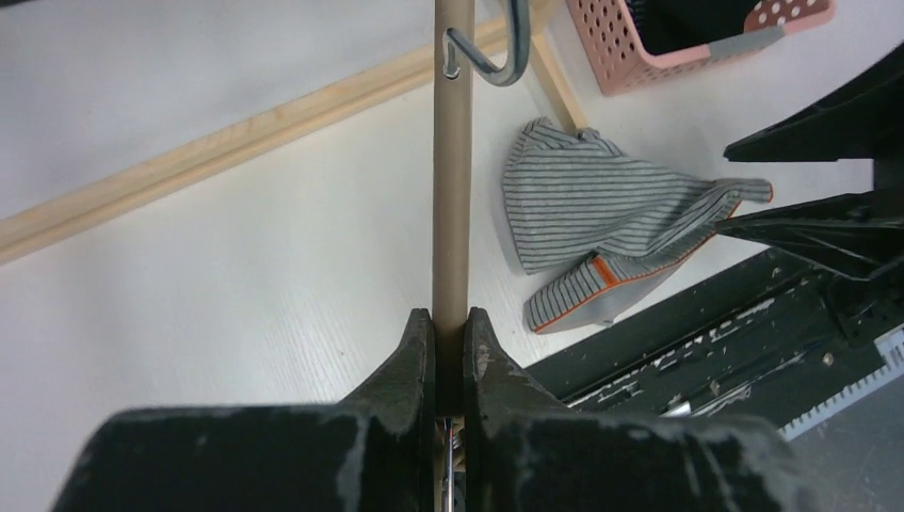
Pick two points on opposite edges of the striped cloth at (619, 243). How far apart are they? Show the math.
Real size ≈ 14.5 cm
Edge pixels: (597, 321), (644, 161)
Apparent size = √((644 − 597)² + (321 − 161)²) = 167 px
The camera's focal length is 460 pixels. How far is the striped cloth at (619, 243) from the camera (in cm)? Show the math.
Distance = focal length × real size / apparent size = 460 × 14.5 / 167 = 39.9 cm
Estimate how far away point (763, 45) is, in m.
0.41
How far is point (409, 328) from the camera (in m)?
0.12
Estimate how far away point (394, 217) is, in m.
0.41
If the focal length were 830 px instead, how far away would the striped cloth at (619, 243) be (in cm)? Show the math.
Distance = focal length × real size / apparent size = 830 × 14.5 / 167 = 72.1 cm
